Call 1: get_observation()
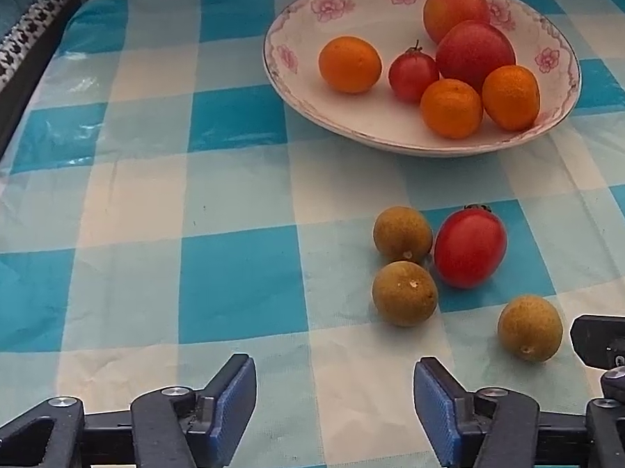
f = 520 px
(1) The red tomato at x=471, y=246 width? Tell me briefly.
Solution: That'd be about 3.8 centimetres.
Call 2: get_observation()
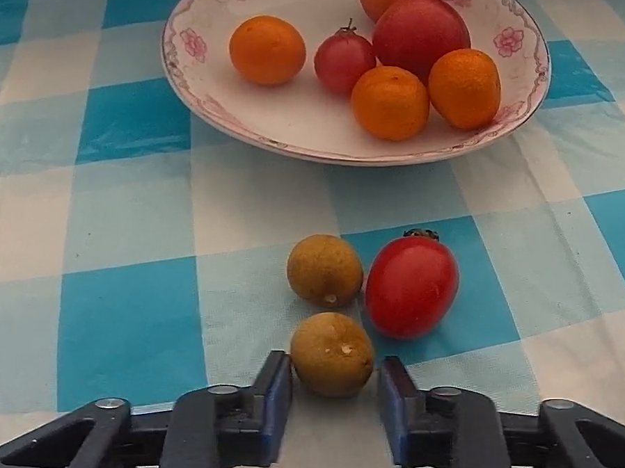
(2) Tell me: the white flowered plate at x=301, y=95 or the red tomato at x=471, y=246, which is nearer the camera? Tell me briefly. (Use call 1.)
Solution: That would be the red tomato.
